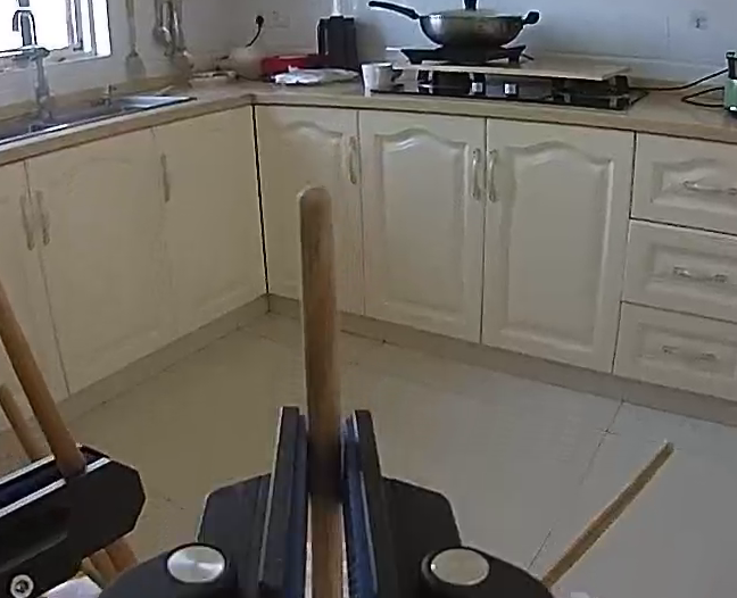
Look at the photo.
Q1. How far apart are point x=541, y=431 and point x=479, y=304 in real space, point to point, in m? Round it.
A1. 0.4 m

Q2. Let me know the depth of point x=421, y=370. Report lengths in m. Round it.
A2. Around 2.0 m.

Q3. So which is further, point x=734, y=479 or point x=371, y=256?
A3. Looks like point x=371, y=256.

